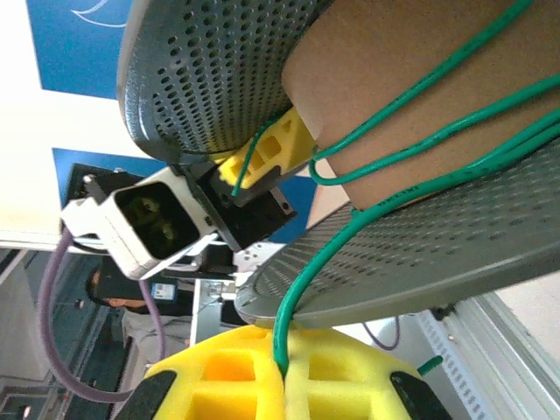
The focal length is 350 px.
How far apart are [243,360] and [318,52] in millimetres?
90

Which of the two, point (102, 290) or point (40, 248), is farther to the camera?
point (102, 290)

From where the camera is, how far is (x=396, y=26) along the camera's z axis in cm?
9.2

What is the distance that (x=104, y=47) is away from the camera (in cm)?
65.8

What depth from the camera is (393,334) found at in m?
0.686

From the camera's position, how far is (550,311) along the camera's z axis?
37.9 cm

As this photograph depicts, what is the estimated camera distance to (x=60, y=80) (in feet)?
2.233

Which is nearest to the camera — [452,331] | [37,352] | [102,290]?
[452,331]

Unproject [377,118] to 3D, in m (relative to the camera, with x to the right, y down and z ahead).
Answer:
(0.031, -0.028, 0.106)

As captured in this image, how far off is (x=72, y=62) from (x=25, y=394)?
5278 millimetres

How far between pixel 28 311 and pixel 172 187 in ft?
16.159

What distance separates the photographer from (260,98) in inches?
5.31

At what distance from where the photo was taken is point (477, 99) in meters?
0.093

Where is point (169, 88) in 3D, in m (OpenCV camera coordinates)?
(-0.030, -0.033, 0.094)

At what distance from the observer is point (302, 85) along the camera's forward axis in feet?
0.390

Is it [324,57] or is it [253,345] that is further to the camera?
[324,57]

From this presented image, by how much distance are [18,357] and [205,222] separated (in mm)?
5233
